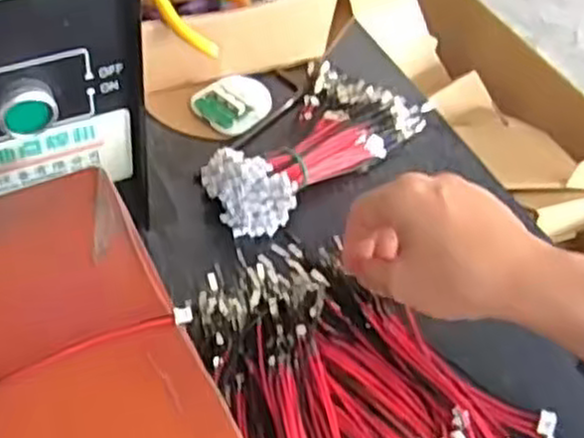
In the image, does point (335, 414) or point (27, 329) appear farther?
point (335, 414)

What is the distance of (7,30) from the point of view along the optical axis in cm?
33.0

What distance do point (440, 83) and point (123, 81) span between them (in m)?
0.954

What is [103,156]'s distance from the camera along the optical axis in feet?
1.379

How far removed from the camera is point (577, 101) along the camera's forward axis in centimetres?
109.7

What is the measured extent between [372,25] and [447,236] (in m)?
1.015

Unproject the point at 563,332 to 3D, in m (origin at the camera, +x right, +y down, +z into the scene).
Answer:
(0.115, 0.048, 0.343)

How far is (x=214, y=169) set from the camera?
0.488 meters

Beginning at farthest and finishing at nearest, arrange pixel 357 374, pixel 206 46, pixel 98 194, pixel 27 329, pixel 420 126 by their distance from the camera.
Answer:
1. pixel 420 126
2. pixel 206 46
3. pixel 357 374
4. pixel 98 194
5. pixel 27 329

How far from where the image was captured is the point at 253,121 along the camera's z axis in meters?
0.562

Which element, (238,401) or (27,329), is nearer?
(27,329)

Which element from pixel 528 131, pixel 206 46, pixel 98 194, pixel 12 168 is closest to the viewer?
pixel 98 194

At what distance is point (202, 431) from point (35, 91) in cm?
17.8

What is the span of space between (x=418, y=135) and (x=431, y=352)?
0.614 feet

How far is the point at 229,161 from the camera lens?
0.471 m

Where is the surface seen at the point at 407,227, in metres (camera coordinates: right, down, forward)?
(0.056, 0.004, 0.384)

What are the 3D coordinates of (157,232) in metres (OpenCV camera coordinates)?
(-0.087, 0.009, 0.489)

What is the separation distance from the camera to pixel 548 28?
7.472 ft

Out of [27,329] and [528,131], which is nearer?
[27,329]

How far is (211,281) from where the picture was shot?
459 millimetres

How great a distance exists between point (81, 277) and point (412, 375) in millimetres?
207

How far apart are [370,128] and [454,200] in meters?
0.172

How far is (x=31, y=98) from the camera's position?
350mm
